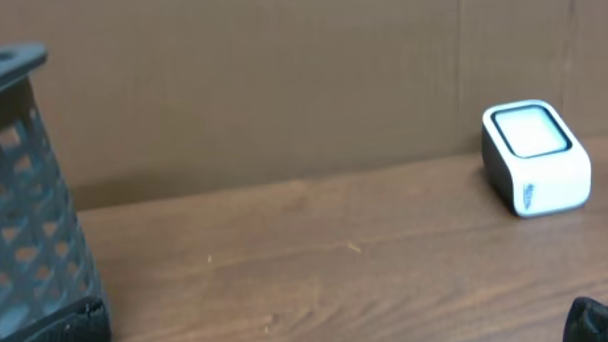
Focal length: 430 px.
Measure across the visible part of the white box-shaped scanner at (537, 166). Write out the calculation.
True size ~ 14.4 cm
Endpoints: (524, 101), (547, 213)
Apparent size = sqrt((547 - 524)**2 + (213 - 101)**2) = 114 px
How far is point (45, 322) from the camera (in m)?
0.08
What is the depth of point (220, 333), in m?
0.42
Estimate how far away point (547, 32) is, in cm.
56.1
